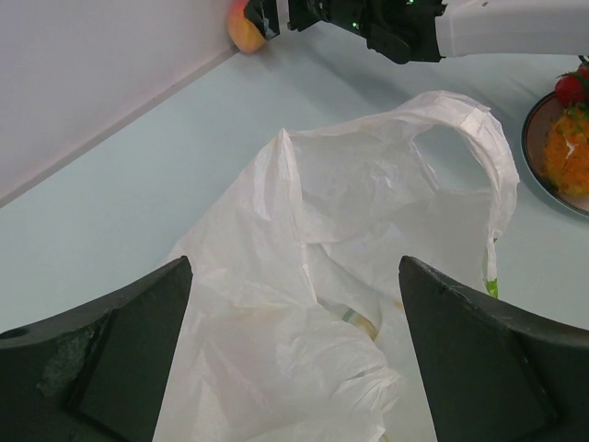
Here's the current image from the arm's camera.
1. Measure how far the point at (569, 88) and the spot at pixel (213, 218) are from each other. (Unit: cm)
41.8 centimetres
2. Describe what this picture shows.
A crumpled white plastic bag stands open on a pale surface, between two dark gripper fingers. At the top, a robot arm with a black gripper is next to a red and yellow item that looks like fruit. On the right, a bowl holding red and orange items is partly in view.
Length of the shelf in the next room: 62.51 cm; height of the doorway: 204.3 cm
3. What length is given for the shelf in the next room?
62.51 cm
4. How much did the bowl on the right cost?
The photo can't tell us that.
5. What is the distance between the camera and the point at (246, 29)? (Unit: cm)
55.2 centimetres
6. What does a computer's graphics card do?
It processes and produces the images that are shown on the screen.
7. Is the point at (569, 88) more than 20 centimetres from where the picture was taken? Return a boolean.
true
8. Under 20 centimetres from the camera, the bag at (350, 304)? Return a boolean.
false
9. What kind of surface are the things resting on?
A plain, pale grey-blue flat surface
